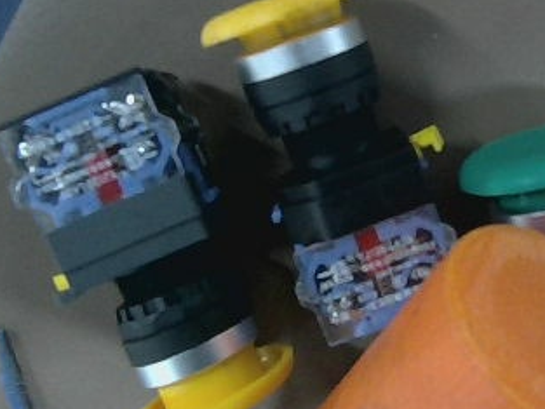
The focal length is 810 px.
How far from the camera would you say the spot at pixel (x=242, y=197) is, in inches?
8.1 in from the camera.

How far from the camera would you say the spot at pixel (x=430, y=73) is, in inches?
7.8 in from the camera.

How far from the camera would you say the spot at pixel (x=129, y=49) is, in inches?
7.9 in from the camera.

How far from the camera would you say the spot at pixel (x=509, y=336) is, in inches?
5.3 in from the camera.

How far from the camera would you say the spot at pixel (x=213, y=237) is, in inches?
7.1 in from the camera.

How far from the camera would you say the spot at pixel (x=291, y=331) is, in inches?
8.2 in from the camera.

